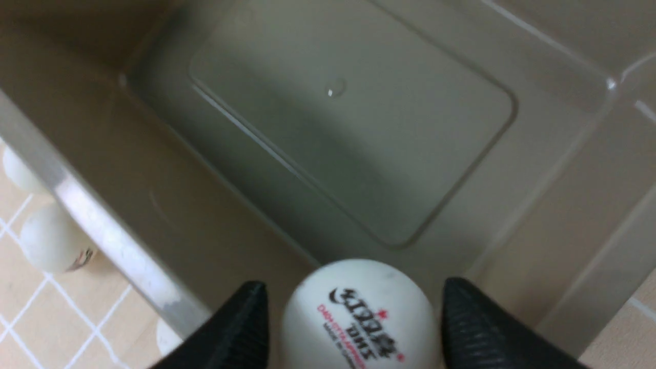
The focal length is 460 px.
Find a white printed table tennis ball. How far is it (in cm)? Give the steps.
Location: (359, 319)
Opposite edges: (284, 314), (433, 314)
Size in the image = 433 − 284 = 149 px
Real size ≈ 3.4 cm
Depth = focal length × real size ÷ size in the image = 460 × 3.4 ÷ 149 = 10.5 cm
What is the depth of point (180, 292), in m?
0.164
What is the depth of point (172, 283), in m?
0.166
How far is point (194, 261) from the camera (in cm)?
18.2
